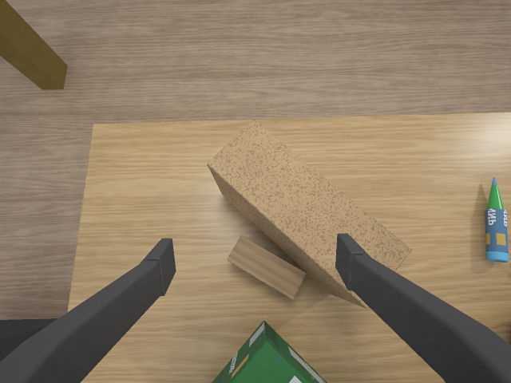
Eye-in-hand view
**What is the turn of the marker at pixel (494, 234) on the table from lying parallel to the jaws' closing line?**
Around 78 deg

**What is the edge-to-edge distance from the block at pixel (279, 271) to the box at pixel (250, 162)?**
Around 0.4 centimeters

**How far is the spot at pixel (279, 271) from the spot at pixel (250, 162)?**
Around 10.9 centimeters

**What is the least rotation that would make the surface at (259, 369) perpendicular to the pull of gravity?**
Around 0 deg

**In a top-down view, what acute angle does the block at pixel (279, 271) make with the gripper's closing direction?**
Around 31 deg

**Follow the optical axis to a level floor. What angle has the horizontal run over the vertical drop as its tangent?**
Around 15 deg

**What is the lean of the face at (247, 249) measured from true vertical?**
Around 90 deg

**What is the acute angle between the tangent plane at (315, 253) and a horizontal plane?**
Around 0 deg

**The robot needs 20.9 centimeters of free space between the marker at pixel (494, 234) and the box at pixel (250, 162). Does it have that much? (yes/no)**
No

